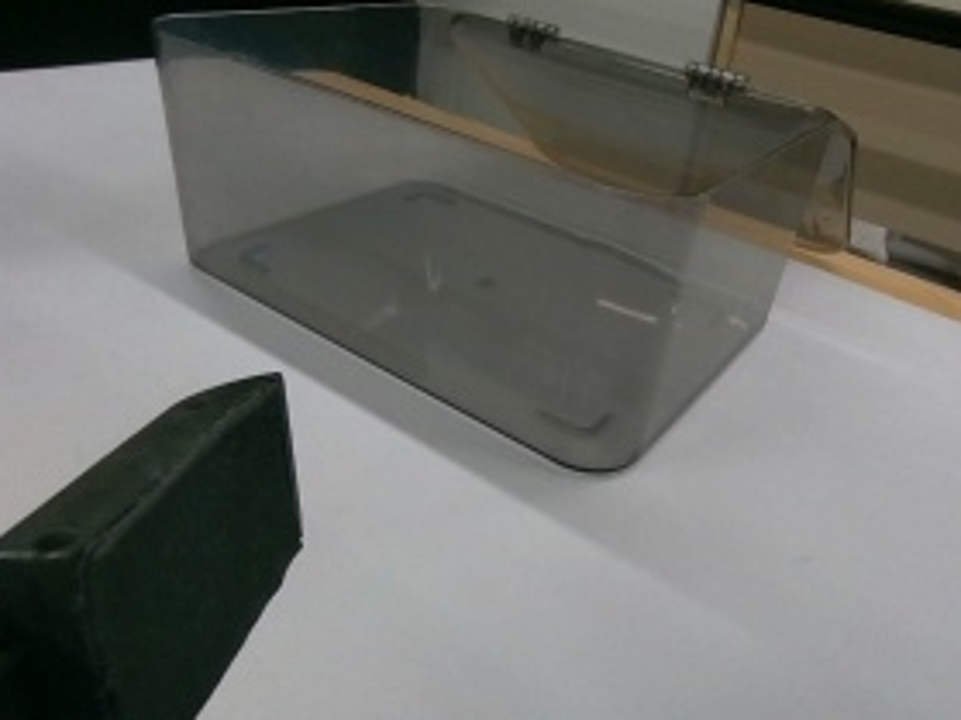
The box @ (508, 201): how wide?
24.5 cm.
How far does the camera sit from the box @ (508, 201)?
21.4 cm.
